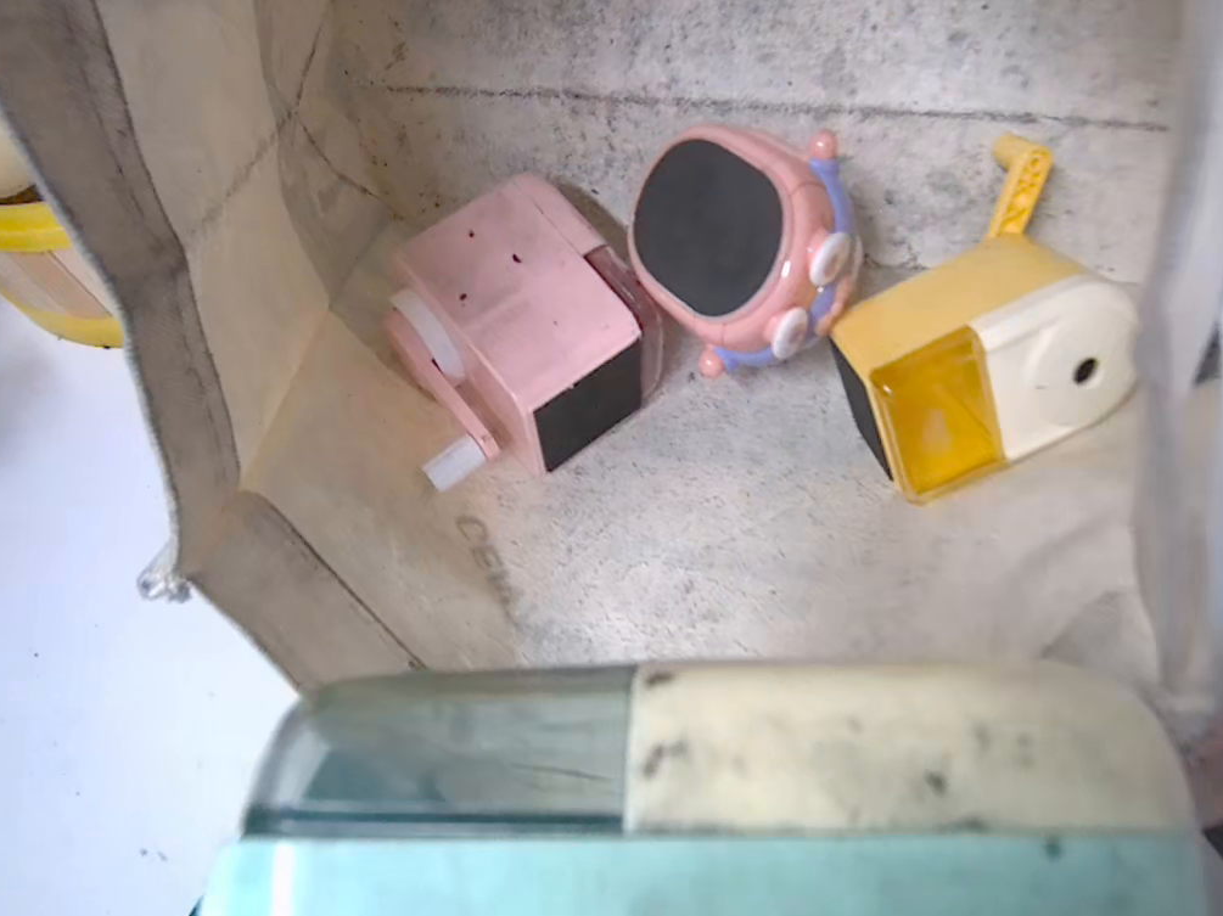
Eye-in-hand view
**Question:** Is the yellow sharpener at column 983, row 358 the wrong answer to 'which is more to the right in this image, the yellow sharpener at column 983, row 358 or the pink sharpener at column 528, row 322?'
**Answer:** no

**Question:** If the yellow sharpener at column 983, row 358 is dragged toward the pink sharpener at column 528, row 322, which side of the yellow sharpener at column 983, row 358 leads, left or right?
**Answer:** left

